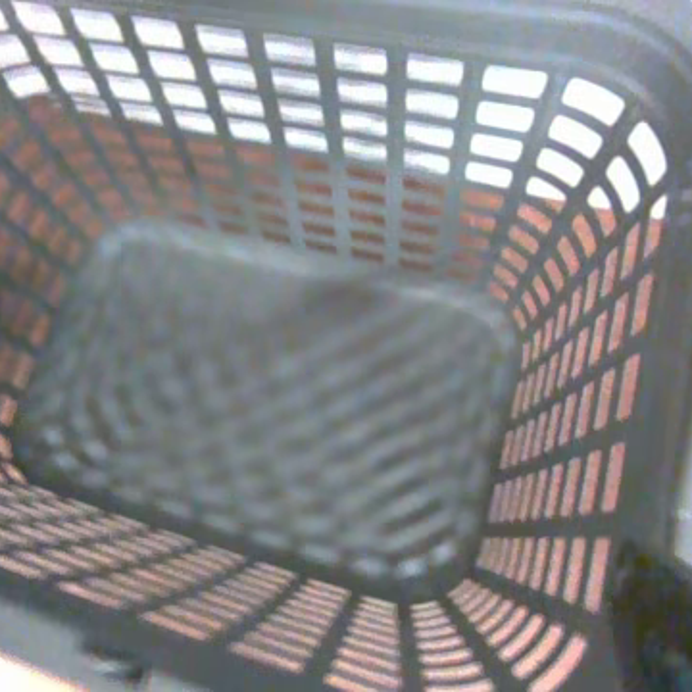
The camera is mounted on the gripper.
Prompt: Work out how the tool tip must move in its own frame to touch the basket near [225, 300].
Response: left by 6.2 centimetres, down by 10.5 centimetres, forward by 39.8 centimetres

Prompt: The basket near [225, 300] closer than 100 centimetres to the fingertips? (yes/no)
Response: yes

